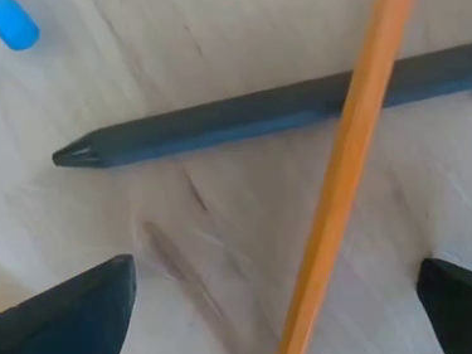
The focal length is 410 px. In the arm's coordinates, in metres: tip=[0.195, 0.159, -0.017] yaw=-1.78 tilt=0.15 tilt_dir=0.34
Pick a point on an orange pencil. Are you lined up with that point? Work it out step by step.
Orange pencil: at (334, 218)
Spot straight below the gripper: (280, 273)
Offset right in the picture ≈ 0.011 m
Offset up in the picture ≈ 0.020 m
Picture right, in the arm's axes = (cos(yaw), sin(yaw)) = (cos(-1.78), sin(-1.78)) = (-0.208, -0.978)
Picture up, in the arm's axes = (-sin(yaw), cos(yaw)) = (0.978, -0.208)
Move = offset right * picture right + offset up * picture up = 0.011 * (-0.208, -0.978) + 0.020 * (0.978, -0.208) = (0.017, -0.015) m
Target = tip + move = (0.195, 0.159) + (0.017, -0.015) = (0.212, 0.144) m
Length of the move = sqrt(0.017^2 + (-0.015)^2) = 0.023 m
Lined up (within 0.02 m)? 0.023 >= 0.02, so no
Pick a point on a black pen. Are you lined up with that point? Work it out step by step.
Black pen: at (256, 110)
Spot straight below the gripper: (280, 273)
Offset right in the picture ≈ -0.006 m
Offset up in the picture ≈ 0.043 m
Picture right, in the arm's axes = (cos(yaw), sin(yaw)) = (cos(-1.78), sin(-1.78)) = (-0.208, -0.978)
Picture up, in the arm's axes = (-sin(yaw), cos(yaw)) = (0.978, -0.208)
Move = offset right * picture right + offset up * picture up = -0.006 * (-0.208, -0.978) + 0.043 * (0.978, -0.208) = (0.043, -0.003) m
Target = tip + move = (0.195, 0.159) + (0.043, -0.003) = (0.238, 0.156) m
Length of the move = sqrt(0.043^2 + (-0.003)^2) = 0.043 m
Lined up (within 0.02 m)? 0.043 >= 0.02, so no
